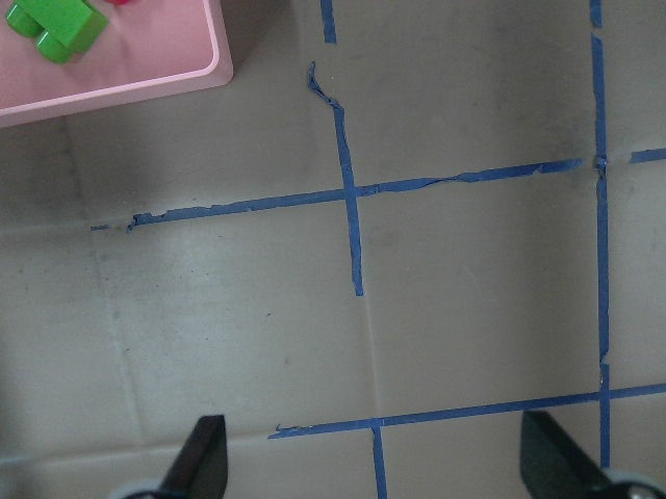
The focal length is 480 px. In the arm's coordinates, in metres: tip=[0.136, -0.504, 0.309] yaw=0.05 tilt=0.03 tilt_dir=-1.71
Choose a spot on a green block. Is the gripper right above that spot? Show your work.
Green block: pixel (68, 26)
Going straight down, the gripper lands at: (350, 268)
Gap right in the picture ≈ -0.231 m
Gap up in the picture ≈ 0.216 m
Picture right, in the arm's axes = (cos(yaw), sin(yaw)) = (cos(0.05), sin(0.05)) = (0.999, 0.050)
Picture up, in the arm's axes = (-sin(yaw), cos(yaw)) = (-0.050, 0.999)
Move = gap right × picture right + gap up × picture up = -0.231 × (0.999, 0.050) + 0.216 × (-0.050, 0.999) = (-0.242, 0.204) m
New position = tip + move = (0.136, -0.504) + (-0.242, 0.204) = (-0.106, -0.300) m
Distance to move = √((-0.242)² + 0.204²) = 0.317 m
Lined up (within 0.02 m)? 0.317 ≥ 0.02, so no
